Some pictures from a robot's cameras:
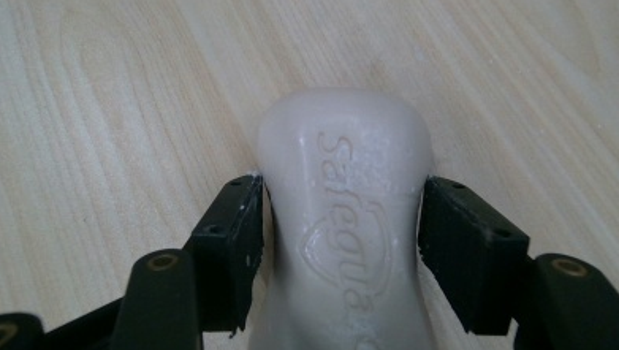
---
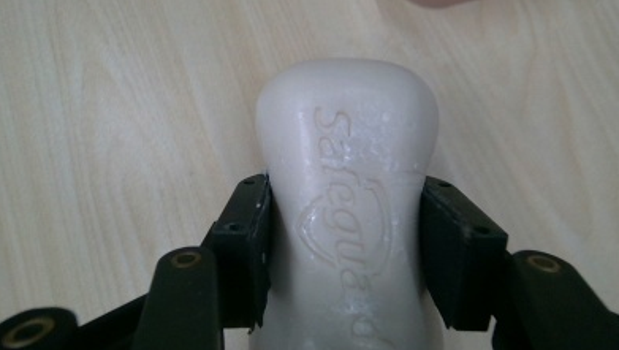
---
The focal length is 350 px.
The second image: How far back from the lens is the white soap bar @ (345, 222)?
~0.07 m
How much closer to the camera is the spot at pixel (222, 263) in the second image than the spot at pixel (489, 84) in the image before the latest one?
0.07 m
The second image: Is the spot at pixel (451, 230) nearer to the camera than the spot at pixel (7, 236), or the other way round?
the spot at pixel (451, 230)
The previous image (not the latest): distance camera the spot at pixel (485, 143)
~0.12 m
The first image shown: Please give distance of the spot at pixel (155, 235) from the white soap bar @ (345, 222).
~0.07 m
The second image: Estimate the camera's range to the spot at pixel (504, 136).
~0.15 m
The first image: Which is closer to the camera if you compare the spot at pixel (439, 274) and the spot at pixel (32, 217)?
the spot at pixel (439, 274)
